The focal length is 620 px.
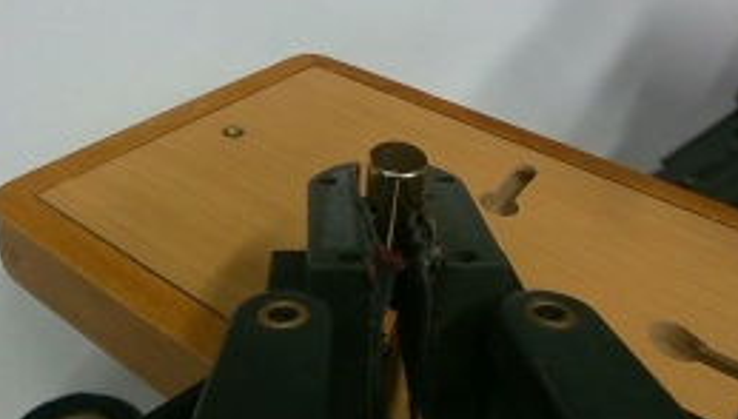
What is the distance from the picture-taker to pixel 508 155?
0.174 metres

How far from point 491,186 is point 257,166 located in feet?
0.201

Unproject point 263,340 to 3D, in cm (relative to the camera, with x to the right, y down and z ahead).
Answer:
(-1.2, 1.4, 6.7)

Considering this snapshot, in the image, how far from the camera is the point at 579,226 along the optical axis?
0.149 metres

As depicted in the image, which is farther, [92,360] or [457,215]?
[92,360]

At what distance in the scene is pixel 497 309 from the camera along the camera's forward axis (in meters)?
0.077

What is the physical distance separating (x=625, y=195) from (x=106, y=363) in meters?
0.147

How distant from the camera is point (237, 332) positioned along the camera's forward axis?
6.8 centimetres

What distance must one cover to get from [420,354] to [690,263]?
0.082m

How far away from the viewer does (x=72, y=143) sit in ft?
0.661

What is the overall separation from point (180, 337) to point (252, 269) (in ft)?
0.079

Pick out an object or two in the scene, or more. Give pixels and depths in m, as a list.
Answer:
- wooden board [189,186]: 0.151 m
- small metal cylinder [397,169]: 0.097 m

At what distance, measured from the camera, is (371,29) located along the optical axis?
241 millimetres

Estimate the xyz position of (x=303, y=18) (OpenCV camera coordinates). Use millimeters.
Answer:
(-26, -75, 240)

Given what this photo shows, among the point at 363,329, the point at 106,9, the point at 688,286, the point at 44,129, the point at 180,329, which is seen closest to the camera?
the point at 363,329

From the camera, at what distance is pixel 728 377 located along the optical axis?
4.09 inches

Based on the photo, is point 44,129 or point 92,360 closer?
point 92,360

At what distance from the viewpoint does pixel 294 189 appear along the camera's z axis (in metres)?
0.155
